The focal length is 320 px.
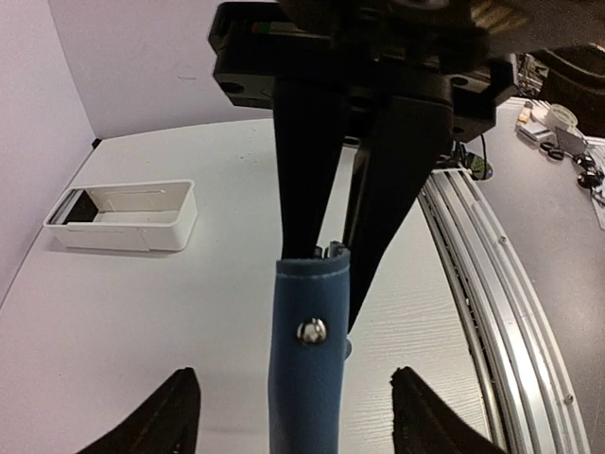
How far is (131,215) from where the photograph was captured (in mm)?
508

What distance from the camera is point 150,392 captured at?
30.6cm

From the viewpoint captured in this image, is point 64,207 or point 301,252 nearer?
point 301,252

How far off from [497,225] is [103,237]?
23.55 inches

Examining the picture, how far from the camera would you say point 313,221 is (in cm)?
9.4

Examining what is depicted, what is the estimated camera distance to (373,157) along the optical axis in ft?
0.288

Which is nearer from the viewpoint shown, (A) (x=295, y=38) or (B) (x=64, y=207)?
(A) (x=295, y=38)

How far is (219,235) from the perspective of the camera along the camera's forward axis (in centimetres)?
46.9

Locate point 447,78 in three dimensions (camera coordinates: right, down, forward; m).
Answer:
(0.046, -0.042, 0.083)

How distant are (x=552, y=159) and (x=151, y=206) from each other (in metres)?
0.807

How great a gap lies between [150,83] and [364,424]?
2.570 ft

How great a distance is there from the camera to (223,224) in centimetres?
48.4

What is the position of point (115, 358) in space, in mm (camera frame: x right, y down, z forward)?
(-220, 170, 334)

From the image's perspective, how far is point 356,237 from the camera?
95 mm

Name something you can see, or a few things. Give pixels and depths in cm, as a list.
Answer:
- rail (491, 283): 36.0 cm
- card holder (307, 379): 7.0 cm

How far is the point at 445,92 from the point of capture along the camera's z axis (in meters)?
0.082

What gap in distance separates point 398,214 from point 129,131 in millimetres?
853

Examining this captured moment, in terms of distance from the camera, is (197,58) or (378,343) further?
(197,58)
